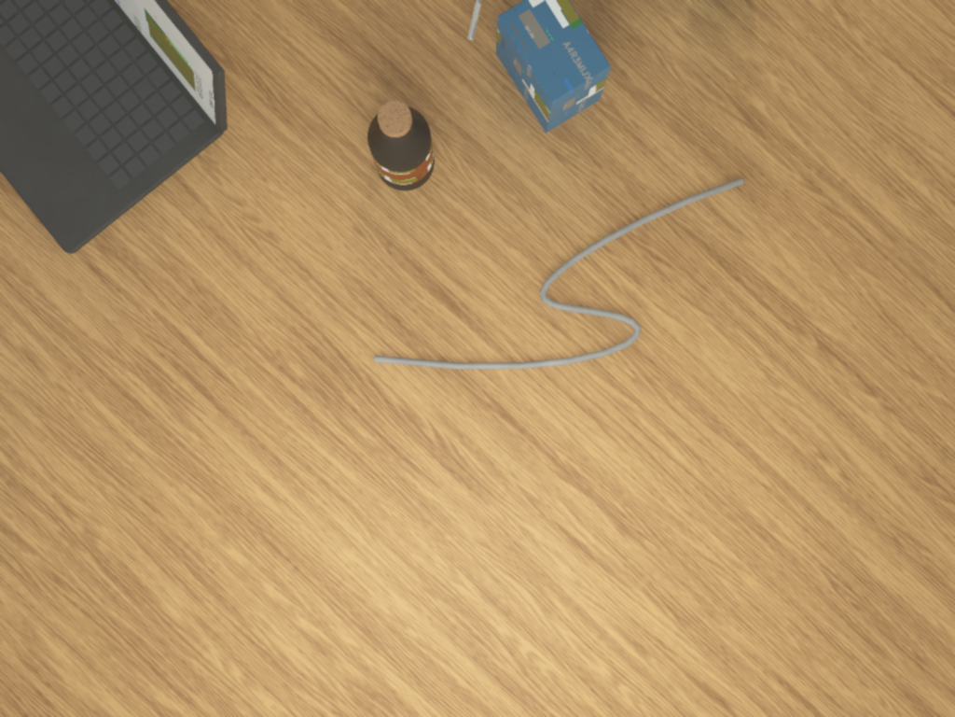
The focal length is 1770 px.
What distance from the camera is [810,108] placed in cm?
180.7

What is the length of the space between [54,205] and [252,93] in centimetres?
23.0

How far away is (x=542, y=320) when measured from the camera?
179.4 cm

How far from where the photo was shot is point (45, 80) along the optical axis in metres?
1.796

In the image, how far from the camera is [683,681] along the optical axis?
1.772 m

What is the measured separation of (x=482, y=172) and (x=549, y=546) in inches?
15.20

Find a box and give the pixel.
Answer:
[551, 59]

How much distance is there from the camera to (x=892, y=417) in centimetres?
178.8

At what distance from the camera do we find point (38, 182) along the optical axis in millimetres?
1791

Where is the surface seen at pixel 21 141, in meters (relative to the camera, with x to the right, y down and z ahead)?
(-0.463, -0.220, 1.793)

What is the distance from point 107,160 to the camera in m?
1.791

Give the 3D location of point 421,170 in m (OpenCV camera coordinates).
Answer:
(-0.055, -0.183, 1.717)

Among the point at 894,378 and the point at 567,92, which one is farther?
the point at 894,378

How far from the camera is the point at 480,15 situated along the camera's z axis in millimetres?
1813

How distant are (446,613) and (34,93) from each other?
67.2 centimetres

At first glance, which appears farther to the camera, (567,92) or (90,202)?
(90,202)

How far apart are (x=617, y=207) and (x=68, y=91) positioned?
1.874 ft
